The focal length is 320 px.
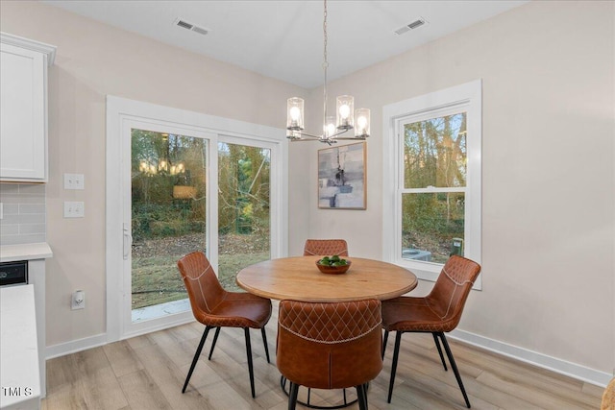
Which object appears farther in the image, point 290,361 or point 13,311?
point 290,361

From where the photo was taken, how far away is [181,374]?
2.31 metres

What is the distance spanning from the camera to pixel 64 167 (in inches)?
104

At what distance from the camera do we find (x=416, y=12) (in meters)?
2.66

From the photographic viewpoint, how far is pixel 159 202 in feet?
10.5

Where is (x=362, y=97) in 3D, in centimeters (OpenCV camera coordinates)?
(66, -128, 378)

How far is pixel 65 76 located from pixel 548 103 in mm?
3858

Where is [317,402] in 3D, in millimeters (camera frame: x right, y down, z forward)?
(64, 1254, 2016)

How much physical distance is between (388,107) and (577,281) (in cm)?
229

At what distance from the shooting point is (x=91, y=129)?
2.76m

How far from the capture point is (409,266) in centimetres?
339

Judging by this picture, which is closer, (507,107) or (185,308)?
(507,107)

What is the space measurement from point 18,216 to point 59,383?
127 cm

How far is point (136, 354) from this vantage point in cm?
262

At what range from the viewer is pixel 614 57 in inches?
85.3

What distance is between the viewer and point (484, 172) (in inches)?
110

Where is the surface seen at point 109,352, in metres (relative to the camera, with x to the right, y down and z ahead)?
(-1.65, 1.23, 2.65)

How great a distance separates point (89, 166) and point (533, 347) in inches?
156

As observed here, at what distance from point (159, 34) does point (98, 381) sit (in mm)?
2955

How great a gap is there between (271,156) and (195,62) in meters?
1.38

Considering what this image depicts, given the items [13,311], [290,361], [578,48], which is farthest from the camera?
[578,48]

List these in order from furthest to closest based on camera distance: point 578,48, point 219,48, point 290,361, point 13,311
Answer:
point 219,48, point 578,48, point 290,361, point 13,311

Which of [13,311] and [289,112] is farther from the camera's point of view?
[289,112]
